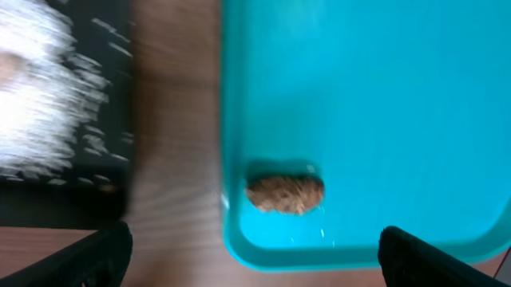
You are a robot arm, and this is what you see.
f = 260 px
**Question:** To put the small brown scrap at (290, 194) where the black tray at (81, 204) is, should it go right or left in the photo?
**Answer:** left

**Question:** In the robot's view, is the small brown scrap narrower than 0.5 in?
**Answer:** no

